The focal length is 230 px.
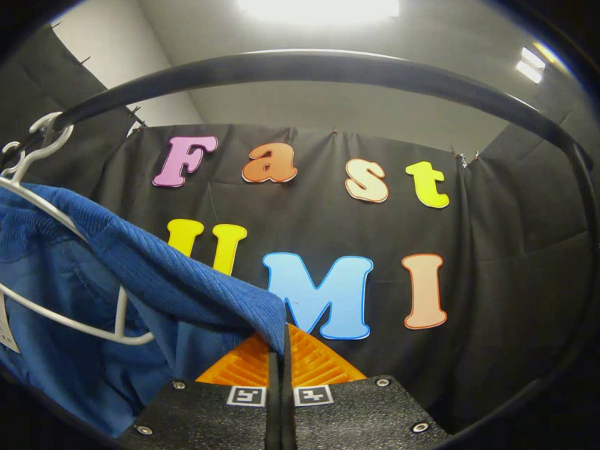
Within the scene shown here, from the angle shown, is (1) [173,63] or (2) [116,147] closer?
(2) [116,147]

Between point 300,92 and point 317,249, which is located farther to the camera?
point 300,92

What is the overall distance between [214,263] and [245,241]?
5.09 inches

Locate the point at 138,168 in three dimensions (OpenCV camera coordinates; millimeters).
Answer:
(-746, -299, 824)

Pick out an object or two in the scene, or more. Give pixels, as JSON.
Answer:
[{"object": "black metal clothes rail", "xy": [321, 68]}]

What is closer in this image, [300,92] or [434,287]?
[434,287]

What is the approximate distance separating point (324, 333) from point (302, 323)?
7.1 cm

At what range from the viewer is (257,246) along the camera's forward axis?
0.711m

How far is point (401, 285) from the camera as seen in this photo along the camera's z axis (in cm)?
66.2

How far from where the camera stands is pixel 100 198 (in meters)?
0.695

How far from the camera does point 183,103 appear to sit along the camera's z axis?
1.738 metres

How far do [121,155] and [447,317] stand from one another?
1622mm

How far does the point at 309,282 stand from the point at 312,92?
1980mm

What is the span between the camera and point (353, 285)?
2.165ft

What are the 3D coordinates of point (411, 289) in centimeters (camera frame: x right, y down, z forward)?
(37.2, 23.9, 65.5)

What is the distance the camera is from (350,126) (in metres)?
2.176

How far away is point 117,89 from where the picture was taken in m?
0.071

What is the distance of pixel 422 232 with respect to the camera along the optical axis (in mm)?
752
